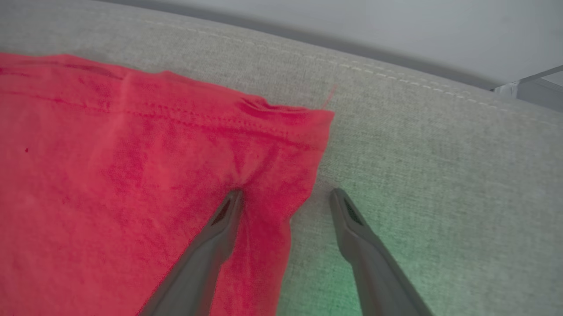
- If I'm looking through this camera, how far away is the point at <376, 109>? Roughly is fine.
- 13 cm
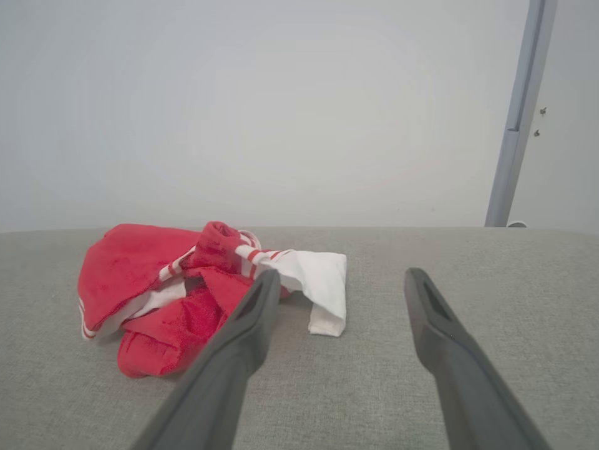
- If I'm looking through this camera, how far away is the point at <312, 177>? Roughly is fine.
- 57 cm
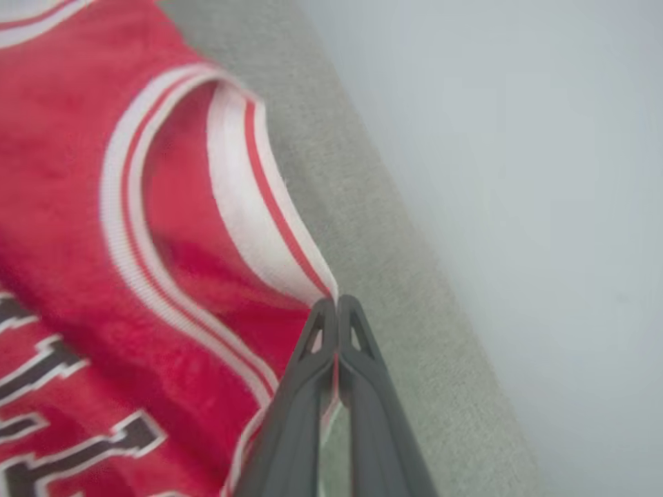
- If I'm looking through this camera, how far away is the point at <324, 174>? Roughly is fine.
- 20 cm
